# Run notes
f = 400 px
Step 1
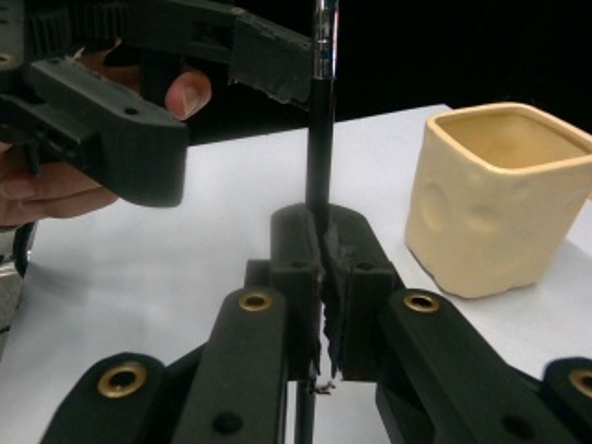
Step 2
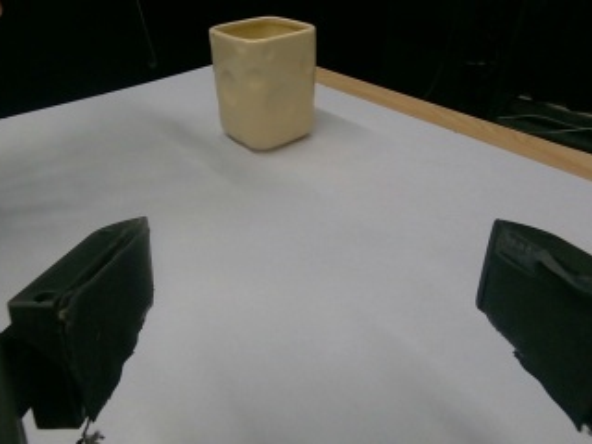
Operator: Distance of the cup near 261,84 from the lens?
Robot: 0.362 m
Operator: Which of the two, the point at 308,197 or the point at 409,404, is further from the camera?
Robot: The point at 308,197
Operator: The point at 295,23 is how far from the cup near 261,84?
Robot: 0.085 m
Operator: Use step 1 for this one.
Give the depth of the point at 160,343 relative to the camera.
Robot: 0.268 m
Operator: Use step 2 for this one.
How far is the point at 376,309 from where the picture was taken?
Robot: 0.253 m
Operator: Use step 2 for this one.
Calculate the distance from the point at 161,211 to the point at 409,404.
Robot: 0.236 m
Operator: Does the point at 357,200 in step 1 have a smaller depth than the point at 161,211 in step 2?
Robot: No
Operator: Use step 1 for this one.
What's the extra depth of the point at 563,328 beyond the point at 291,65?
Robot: 0.120 m
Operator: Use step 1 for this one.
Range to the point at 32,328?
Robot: 0.280 m
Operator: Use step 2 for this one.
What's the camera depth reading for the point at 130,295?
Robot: 0.081 m
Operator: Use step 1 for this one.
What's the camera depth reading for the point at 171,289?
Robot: 0.305 m
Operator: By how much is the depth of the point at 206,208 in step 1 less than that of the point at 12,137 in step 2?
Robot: 0.067 m
